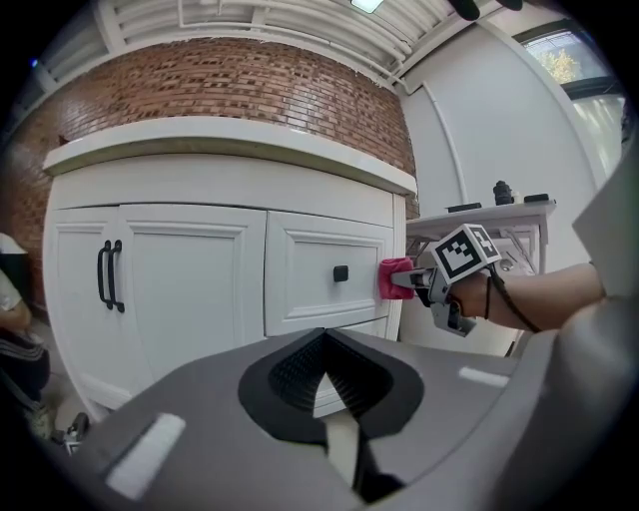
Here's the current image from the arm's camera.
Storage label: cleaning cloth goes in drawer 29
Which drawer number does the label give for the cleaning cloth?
The label says the cleaning cloth goes in drawer 29.
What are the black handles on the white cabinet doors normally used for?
Pulling the doors open
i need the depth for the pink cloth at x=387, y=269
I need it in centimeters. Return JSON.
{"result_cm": 31.0}
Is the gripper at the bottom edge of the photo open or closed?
The gripper at the bottom edge looks open.
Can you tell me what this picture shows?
A fisheye view of a white cabinet in front of a brick wall, with a person's arm on the right using a handheld gripper to hold something pink against the cabinet's edge.
